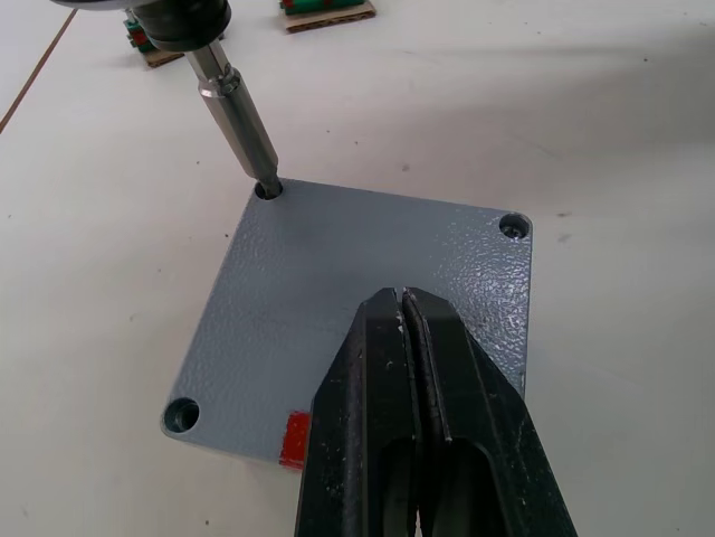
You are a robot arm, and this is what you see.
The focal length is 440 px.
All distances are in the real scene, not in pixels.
The spot at pixel column 308, row 463 and the spot at pixel column 221, row 283 sit about 60mm from each other.
In camera coordinates, the spot at pixel column 251, row 33 has a depth of 237mm.
Measured from the camera, the spot at pixel column 167, row 286 is 169mm away.
In camera coordinates, the spot at pixel column 507, row 126 has a depth of 200mm.
